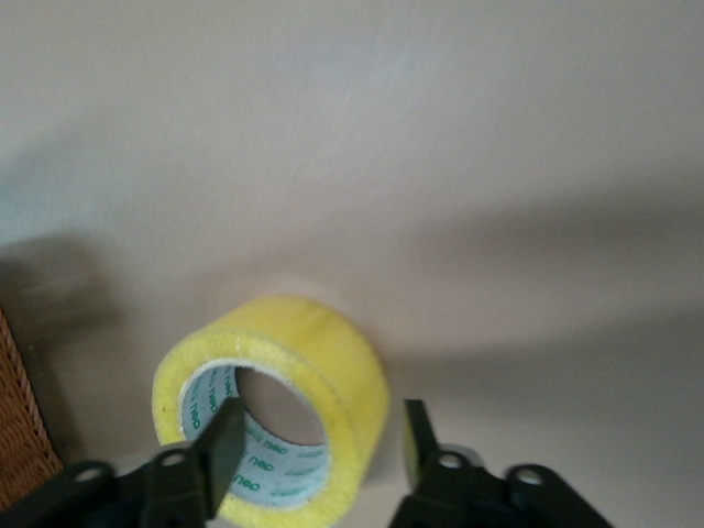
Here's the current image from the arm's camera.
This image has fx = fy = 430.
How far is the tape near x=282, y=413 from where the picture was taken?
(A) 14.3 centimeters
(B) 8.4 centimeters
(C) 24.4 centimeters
C
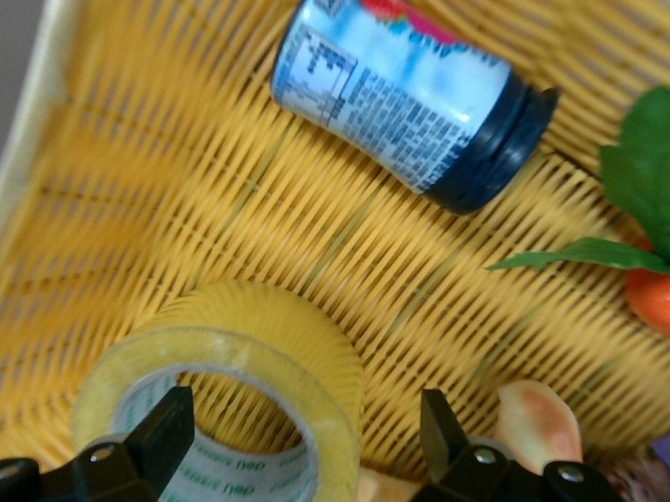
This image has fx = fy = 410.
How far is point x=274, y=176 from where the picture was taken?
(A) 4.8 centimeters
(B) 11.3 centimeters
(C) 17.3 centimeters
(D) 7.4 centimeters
C
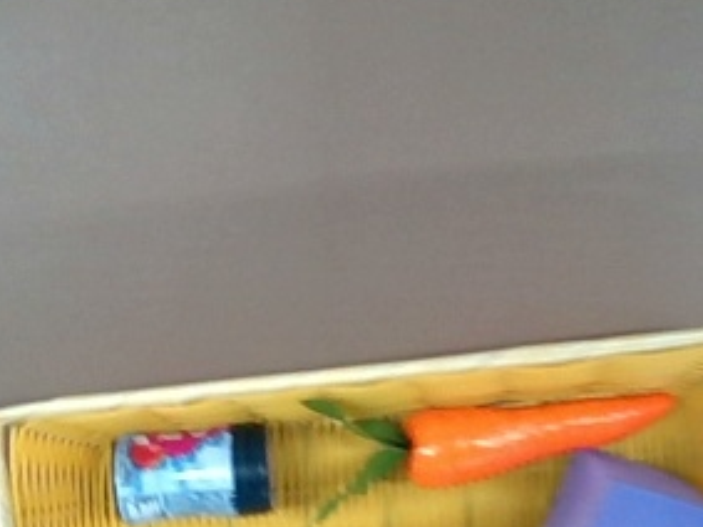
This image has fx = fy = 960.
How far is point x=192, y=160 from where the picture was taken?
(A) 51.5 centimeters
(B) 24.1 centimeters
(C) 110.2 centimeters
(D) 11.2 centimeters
A
